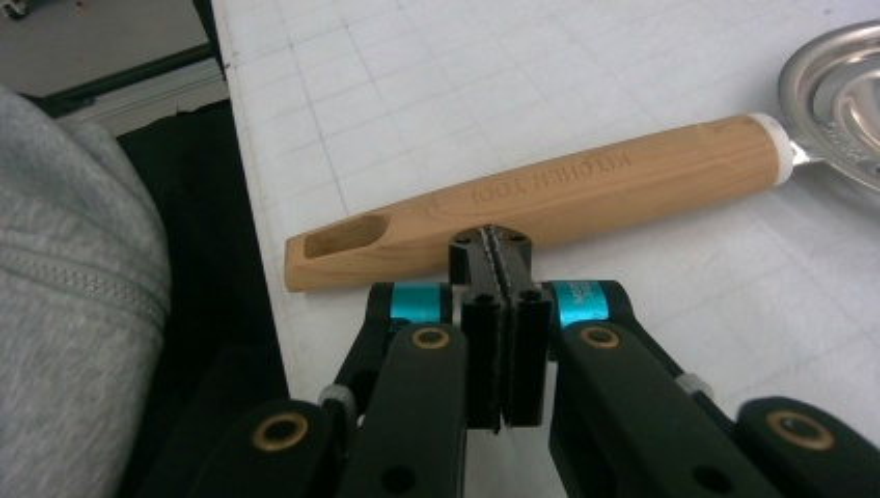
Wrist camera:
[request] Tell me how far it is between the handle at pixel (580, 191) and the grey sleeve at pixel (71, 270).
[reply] ~19.3 cm
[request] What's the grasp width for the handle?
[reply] ~1.7 cm
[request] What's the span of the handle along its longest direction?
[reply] ~12.9 cm
